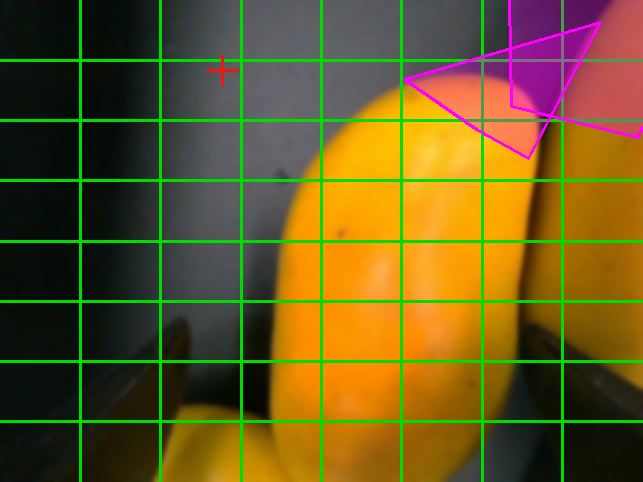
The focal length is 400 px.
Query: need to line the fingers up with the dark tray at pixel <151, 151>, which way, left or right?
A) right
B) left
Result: B) left
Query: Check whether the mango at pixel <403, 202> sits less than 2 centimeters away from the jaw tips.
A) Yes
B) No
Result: B) No
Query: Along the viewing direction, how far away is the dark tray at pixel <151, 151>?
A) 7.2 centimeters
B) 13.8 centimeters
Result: B) 13.8 centimeters
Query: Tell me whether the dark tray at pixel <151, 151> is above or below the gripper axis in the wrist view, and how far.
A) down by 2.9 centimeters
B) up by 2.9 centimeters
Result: B) up by 2.9 centimeters
